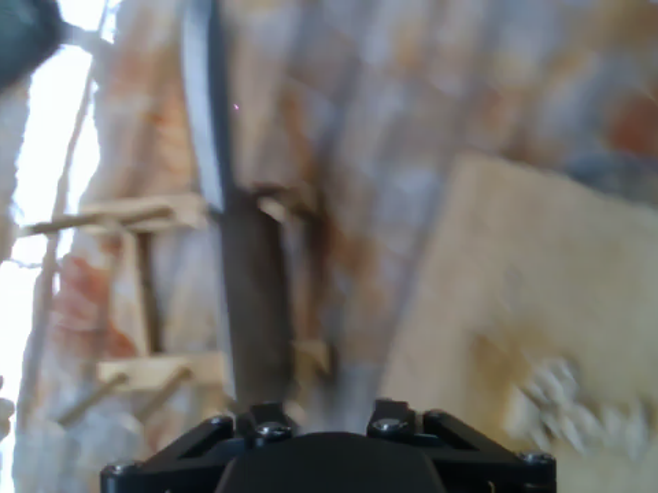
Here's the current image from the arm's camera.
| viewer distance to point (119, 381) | 43 cm |
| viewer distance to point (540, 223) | 39 cm |
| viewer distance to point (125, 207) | 41 cm |
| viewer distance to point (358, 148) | 41 cm |
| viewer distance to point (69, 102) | 41 cm |
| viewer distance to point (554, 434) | 40 cm |
